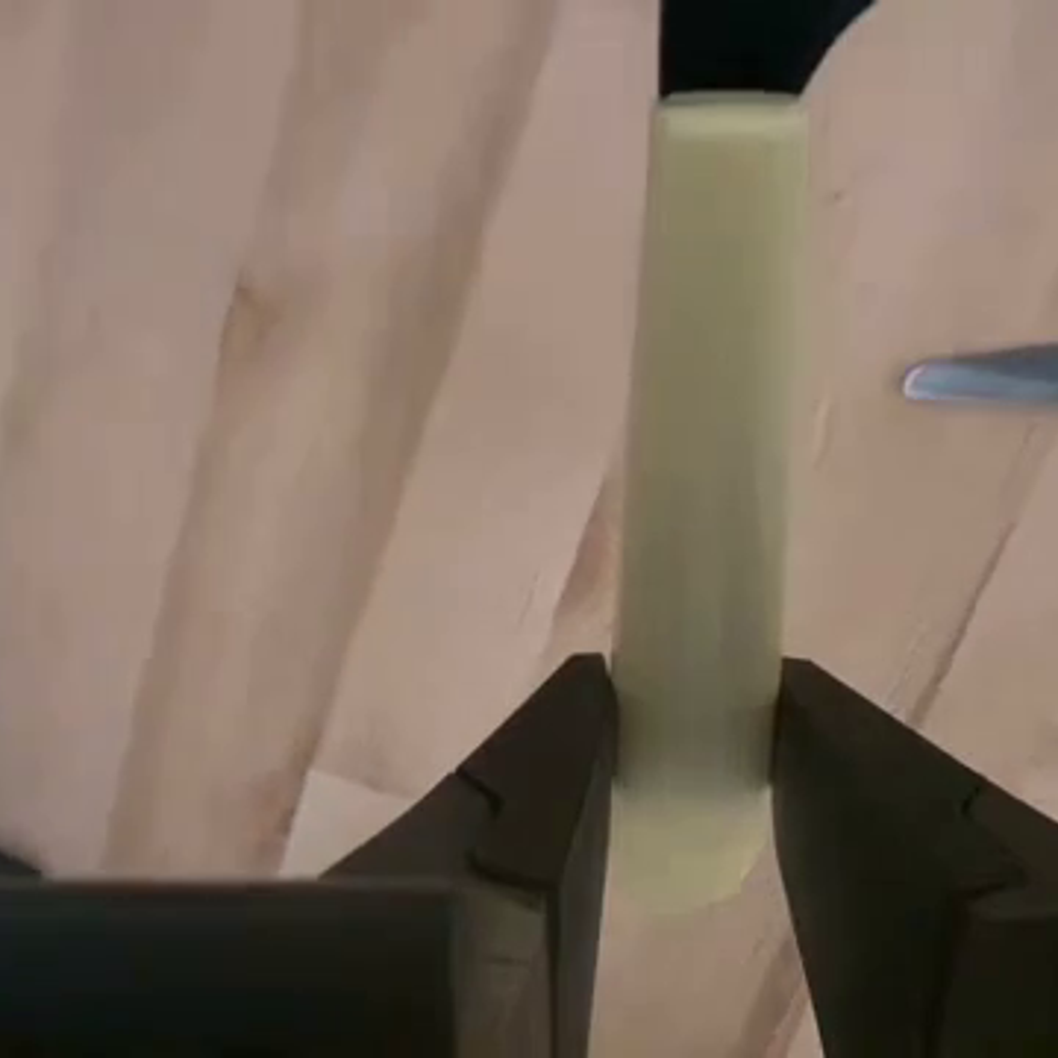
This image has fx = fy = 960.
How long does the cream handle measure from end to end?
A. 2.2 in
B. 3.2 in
B
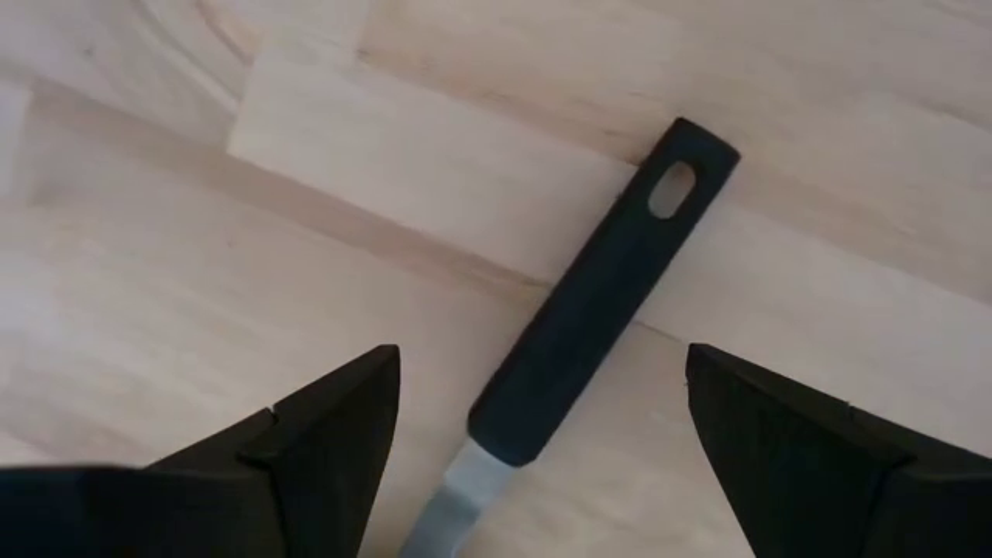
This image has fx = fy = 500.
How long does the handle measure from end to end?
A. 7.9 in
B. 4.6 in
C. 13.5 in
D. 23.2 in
B
